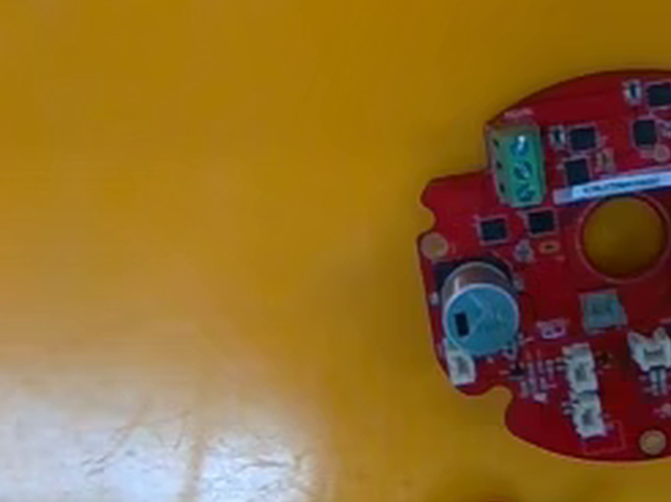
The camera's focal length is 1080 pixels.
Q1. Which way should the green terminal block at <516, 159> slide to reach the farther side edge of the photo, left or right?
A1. left

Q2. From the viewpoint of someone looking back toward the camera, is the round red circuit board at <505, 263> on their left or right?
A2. left

